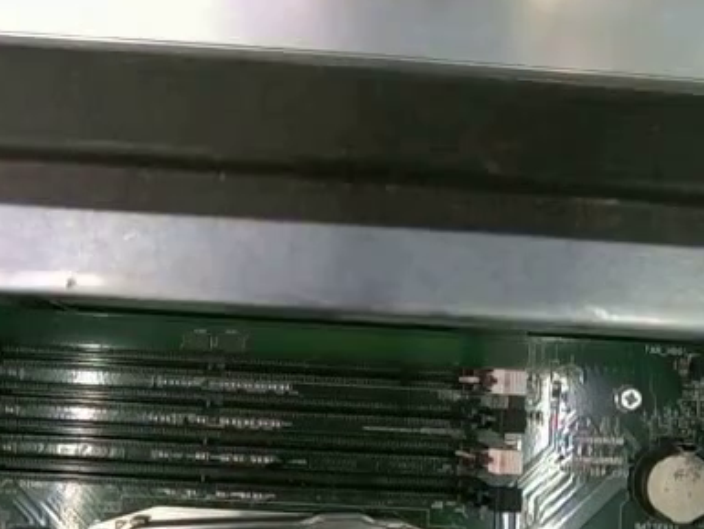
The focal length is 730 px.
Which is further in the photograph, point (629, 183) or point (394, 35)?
point (394, 35)

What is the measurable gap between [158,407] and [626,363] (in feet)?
0.436

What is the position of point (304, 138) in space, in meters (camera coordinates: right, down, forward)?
(-0.004, -0.009, 0.055)

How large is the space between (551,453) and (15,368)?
15.1 cm

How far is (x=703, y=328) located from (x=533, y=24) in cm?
18.3

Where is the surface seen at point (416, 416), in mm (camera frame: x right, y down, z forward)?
(18, 42, 200)

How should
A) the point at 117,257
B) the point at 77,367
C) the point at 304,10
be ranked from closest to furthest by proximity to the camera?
the point at 117,257
the point at 77,367
the point at 304,10

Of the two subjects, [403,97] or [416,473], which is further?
[416,473]

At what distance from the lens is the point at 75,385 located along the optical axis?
19.2 centimetres

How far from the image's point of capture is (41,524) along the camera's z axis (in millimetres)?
188

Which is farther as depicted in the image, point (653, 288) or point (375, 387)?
point (375, 387)

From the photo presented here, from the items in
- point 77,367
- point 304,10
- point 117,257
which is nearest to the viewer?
point 117,257

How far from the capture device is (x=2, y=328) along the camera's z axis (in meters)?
0.193

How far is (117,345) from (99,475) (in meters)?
0.036

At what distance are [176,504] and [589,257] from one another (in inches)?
6.45

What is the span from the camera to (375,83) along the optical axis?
57 mm

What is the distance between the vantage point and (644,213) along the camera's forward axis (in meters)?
0.058

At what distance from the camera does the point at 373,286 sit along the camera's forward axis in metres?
0.056

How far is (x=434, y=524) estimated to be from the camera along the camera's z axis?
0.652ft

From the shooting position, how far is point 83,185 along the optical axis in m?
0.054

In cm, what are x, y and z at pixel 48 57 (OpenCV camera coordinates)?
(-2.3, -1.5, 5.5)

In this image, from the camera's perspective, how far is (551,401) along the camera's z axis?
0.678 ft

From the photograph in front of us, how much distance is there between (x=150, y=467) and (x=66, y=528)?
0.094 ft
